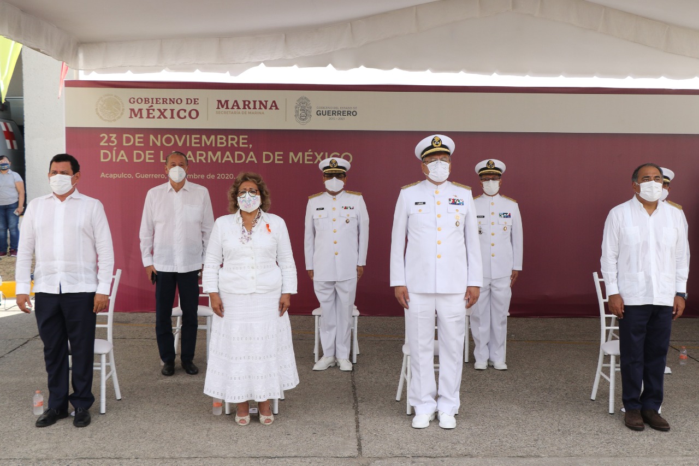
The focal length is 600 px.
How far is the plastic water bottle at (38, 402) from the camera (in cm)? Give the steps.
Endpoints: (38, 390), (38, 415)
Physical size: about 17.1 cm
Apparent size = 415 - 390 = 25 px
Depth = focal length * physical size / apparent size = 600 * 17.1 / 25 = 410.4 cm
